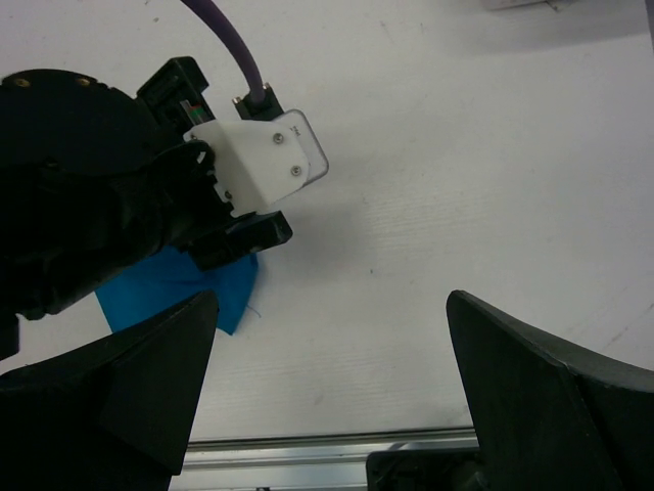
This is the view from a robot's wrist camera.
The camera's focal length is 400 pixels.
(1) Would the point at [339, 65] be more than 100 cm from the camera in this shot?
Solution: no
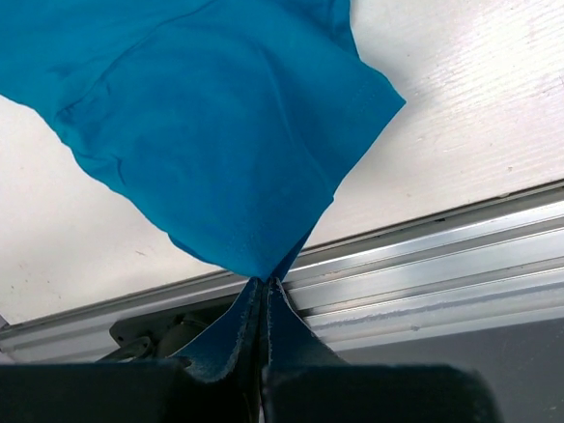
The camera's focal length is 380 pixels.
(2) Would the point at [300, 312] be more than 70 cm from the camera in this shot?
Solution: no
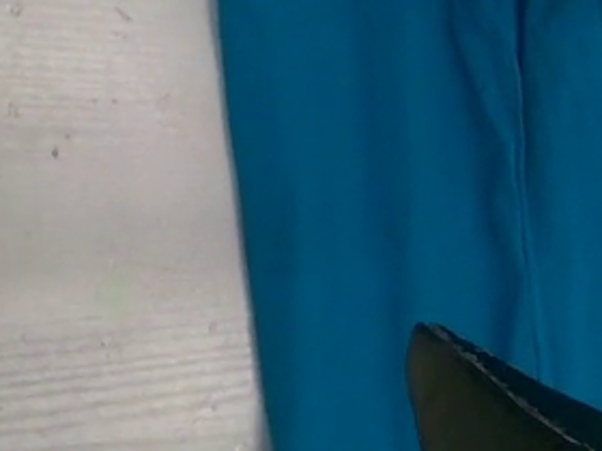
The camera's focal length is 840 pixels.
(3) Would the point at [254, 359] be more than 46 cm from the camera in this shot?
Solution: no
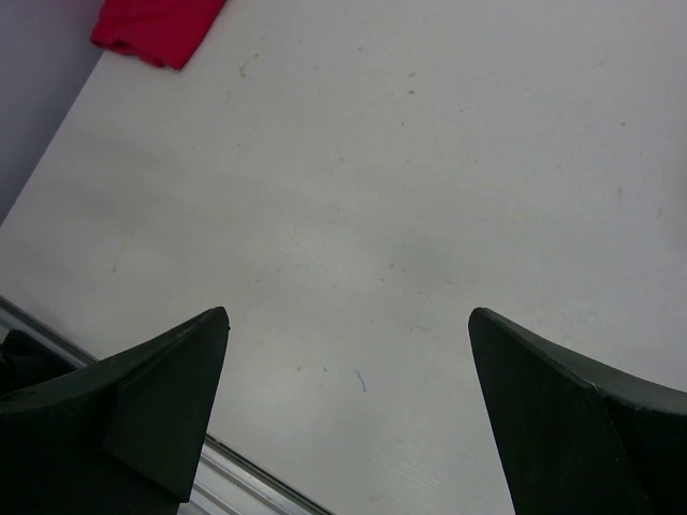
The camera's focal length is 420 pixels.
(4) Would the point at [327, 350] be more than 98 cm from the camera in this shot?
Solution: no
